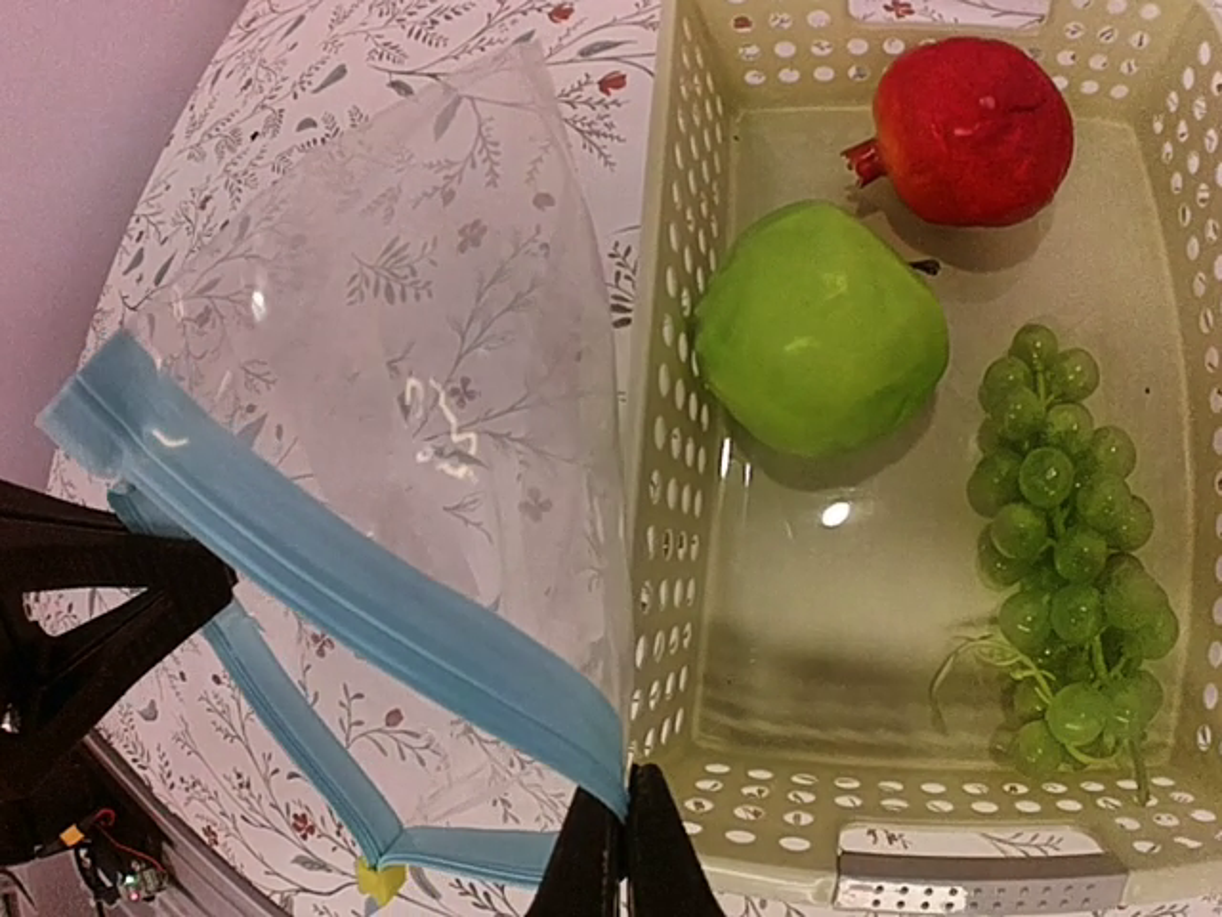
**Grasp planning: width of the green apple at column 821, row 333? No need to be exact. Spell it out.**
seven centimetres

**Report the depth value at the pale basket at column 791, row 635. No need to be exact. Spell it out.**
twenty-two centimetres

